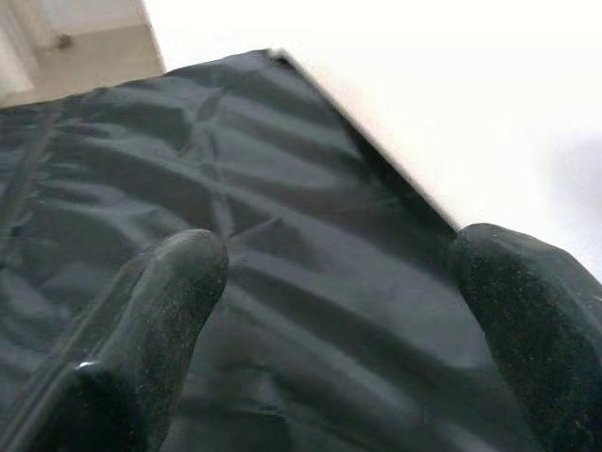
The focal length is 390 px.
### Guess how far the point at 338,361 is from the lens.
approx. 6.4 inches

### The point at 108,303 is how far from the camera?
approx. 2.5 inches

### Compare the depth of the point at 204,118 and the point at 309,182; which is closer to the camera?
the point at 309,182

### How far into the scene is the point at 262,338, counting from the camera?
approx. 6.8 inches

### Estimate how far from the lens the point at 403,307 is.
approx. 7.1 inches

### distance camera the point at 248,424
approx. 5.7 inches

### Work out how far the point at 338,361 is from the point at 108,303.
approx. 4.6 inches

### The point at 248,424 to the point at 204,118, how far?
approx. 10.7 inches

